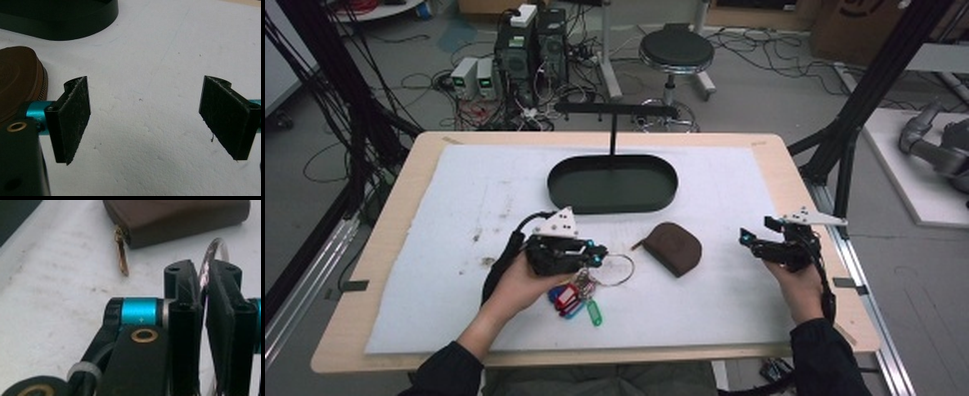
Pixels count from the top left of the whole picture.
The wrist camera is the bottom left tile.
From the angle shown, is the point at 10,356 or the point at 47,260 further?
the point at 47,260

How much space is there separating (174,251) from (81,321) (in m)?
0.09

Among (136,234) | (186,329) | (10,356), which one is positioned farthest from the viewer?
(136,234)

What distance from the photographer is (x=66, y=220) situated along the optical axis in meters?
0.26

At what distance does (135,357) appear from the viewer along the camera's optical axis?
0.07m

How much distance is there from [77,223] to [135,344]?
7.75 inches

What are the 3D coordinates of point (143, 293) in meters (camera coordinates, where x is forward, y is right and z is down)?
(0.209, 0.009, -0.003)

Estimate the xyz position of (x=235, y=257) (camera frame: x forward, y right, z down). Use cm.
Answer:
(22.5, 7.8, -3.0)

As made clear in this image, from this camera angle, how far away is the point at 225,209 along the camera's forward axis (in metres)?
0.22

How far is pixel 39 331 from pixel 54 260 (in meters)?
0.06

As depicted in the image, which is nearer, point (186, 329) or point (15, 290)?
point (186, 329)

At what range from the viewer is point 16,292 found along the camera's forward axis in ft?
0.70

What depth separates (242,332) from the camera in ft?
0.26

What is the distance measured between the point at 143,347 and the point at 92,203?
219mm

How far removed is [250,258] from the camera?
22.4 centimetres

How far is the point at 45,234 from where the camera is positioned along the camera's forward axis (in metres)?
0.25

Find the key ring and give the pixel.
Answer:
(208, 263)

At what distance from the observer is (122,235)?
0.22 meters
